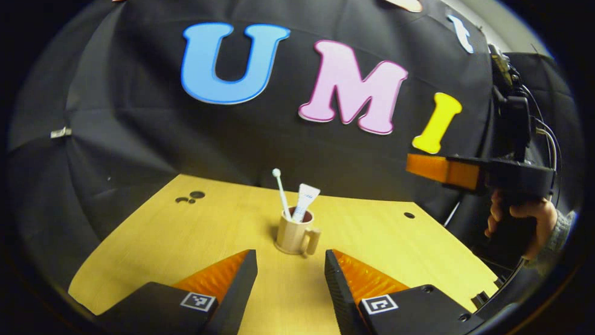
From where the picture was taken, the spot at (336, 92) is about 556 mm away.
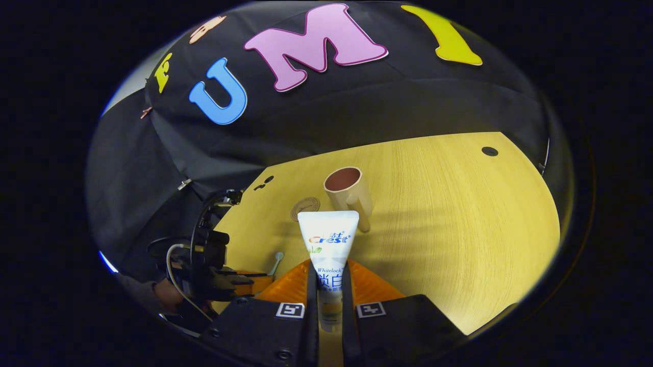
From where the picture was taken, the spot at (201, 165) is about 779 mm away.
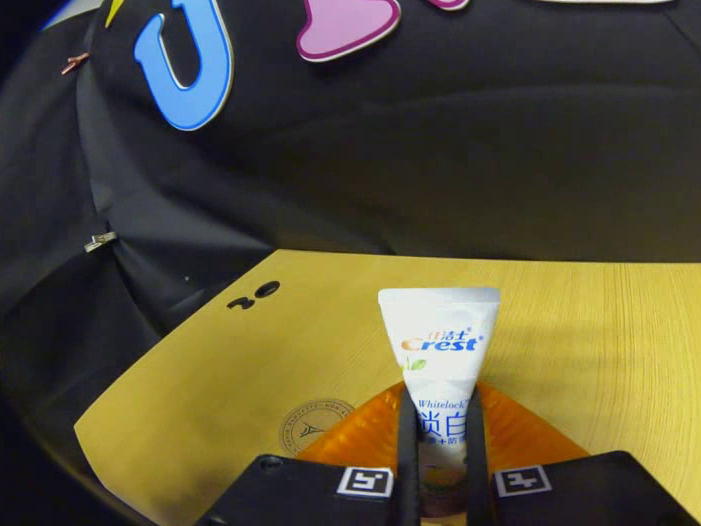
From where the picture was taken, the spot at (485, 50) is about 194 mm away.
